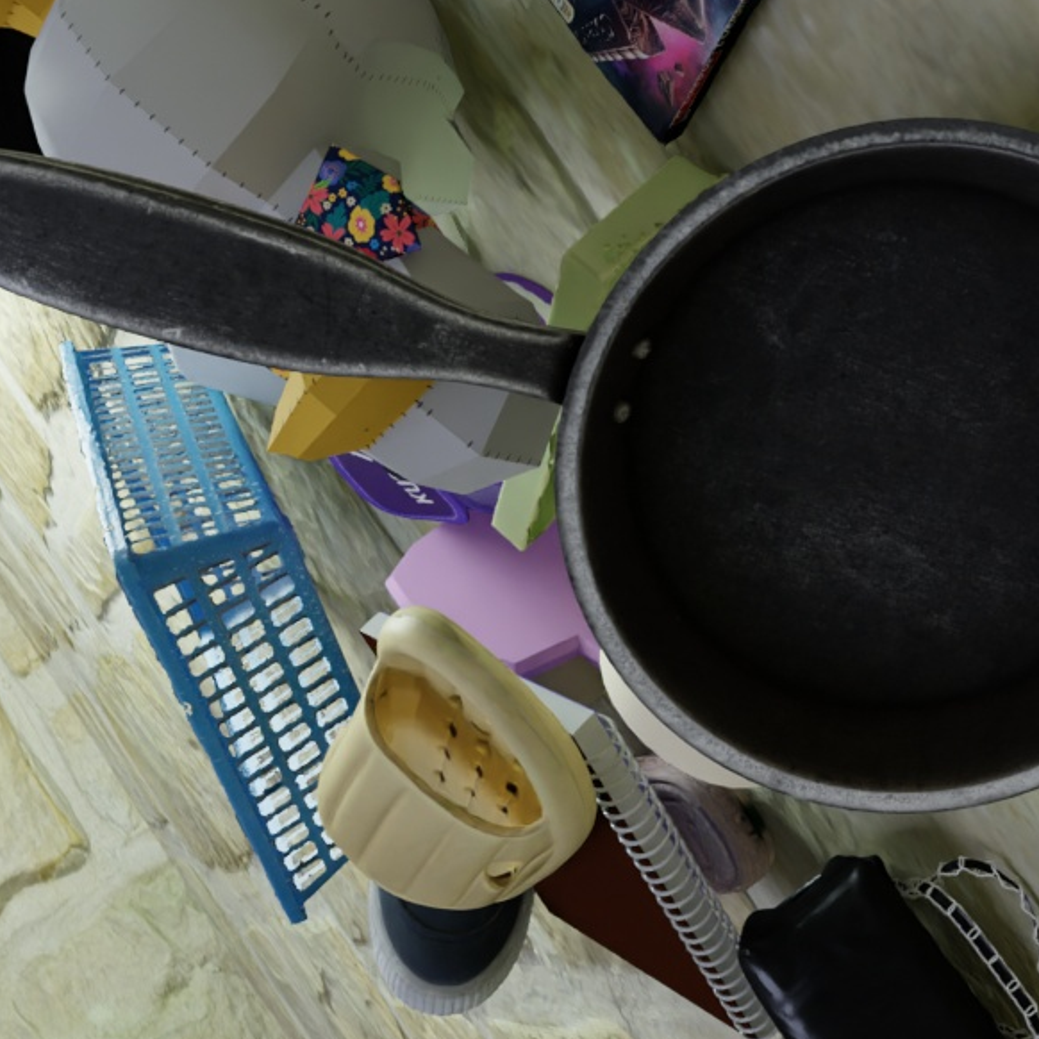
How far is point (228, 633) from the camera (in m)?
0.962
